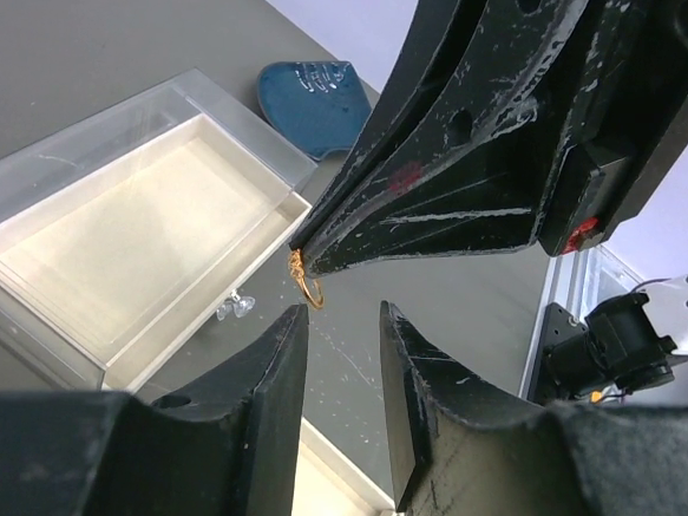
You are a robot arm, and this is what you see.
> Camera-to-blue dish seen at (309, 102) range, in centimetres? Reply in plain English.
That's 57.6 cm.
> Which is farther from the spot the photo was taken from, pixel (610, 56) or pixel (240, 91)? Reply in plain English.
Pixel (240, 91) is deeper.
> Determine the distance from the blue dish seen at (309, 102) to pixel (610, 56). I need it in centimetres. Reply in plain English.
About 51.6 cm apart.
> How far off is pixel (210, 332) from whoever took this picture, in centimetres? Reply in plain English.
Looks like 38.4 cm.
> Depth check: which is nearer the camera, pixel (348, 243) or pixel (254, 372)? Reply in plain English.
Pretty sure it's pixel (254, 372).
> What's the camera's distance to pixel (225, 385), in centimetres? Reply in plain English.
The depth is 8.3 cm.
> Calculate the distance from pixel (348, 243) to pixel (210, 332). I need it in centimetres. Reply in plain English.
About 26.5 cm, straight-line.
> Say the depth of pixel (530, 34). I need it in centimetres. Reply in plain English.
It's 8.8 cm away.
